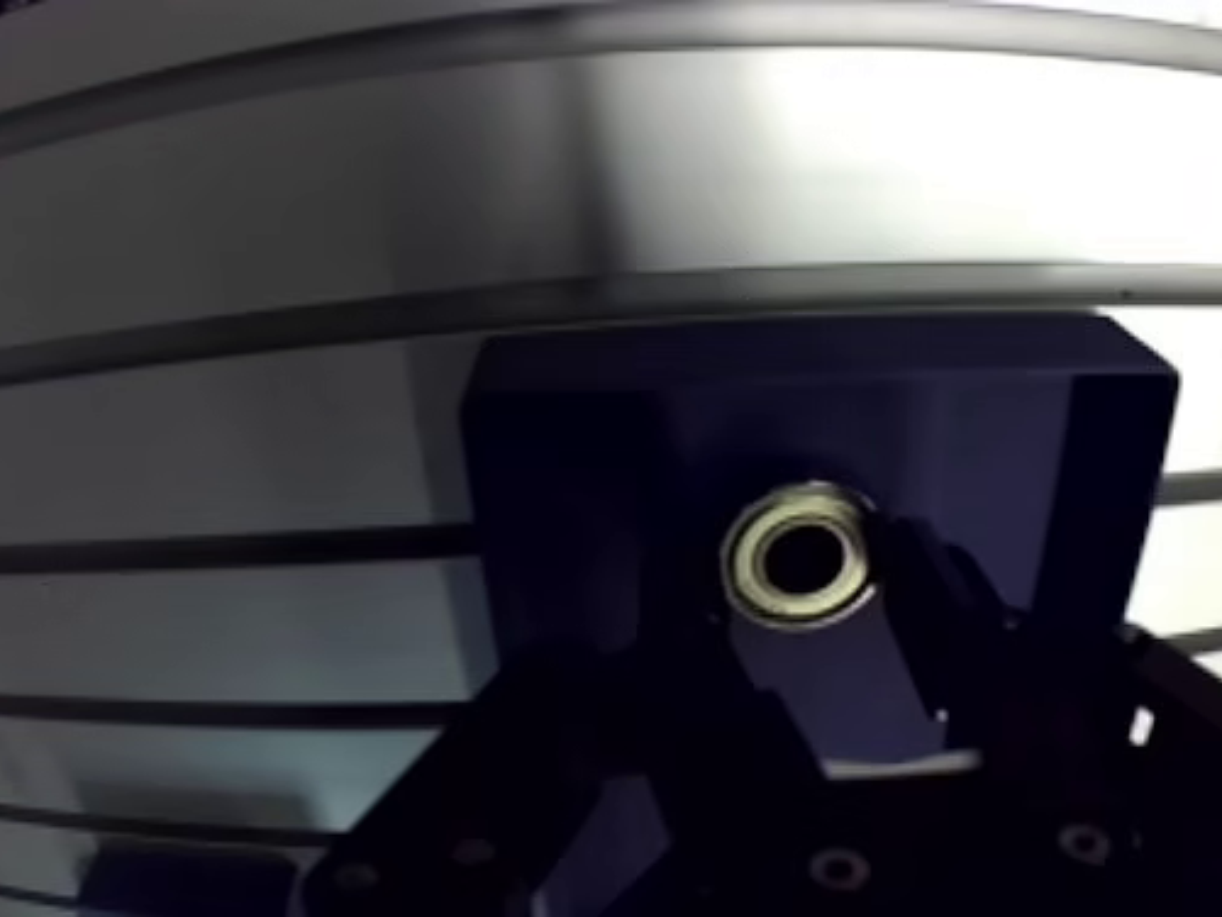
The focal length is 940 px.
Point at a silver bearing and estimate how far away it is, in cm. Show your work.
Pixel: (798, 576)
Edge pixels: (722, 560), (868, 551)
Span in pixels = √((868 - 722)² + (560 - 551)²) = 146 px
Physical span ≈ 2.8 cm
Distance from the camera = focal length × physical span / span in pixels = 940 × 2.8 / 146 = 18.0 cm
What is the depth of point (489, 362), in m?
0.160
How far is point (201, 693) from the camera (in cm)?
21.4
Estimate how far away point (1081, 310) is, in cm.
17.4
